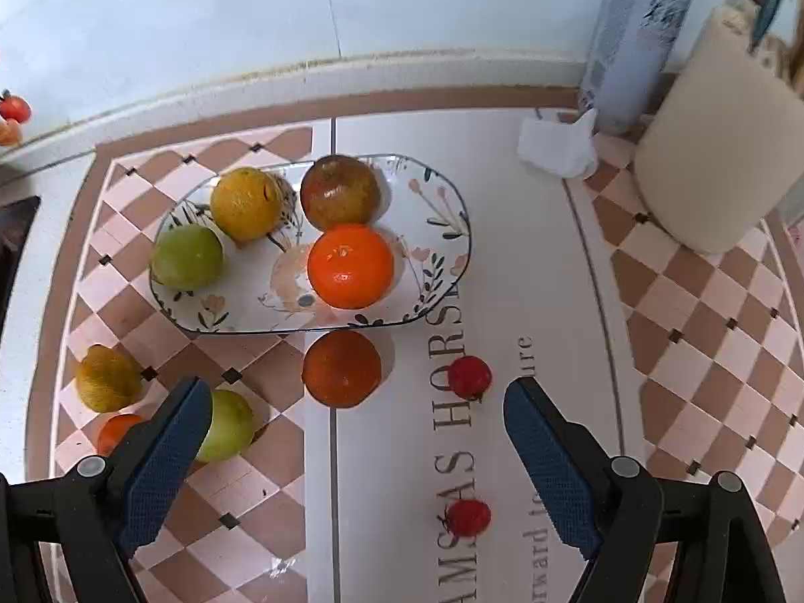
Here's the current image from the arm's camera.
Prompt: Teleop here, how wide is the orange at (349, 263) so I can set the jaws? Use centimeters.
Response: Approx. 6.2 centimetres.

Prompt: How far into the scene is the small red fruit at (468, 374), counting from the camera? Use centimeters.
Response: Approx. 27.7 centimetres.

Prompt: Camera distance of the green fruit at (186, 263)? Use centimeters.
Response: Approx. 31.4 centimetres.

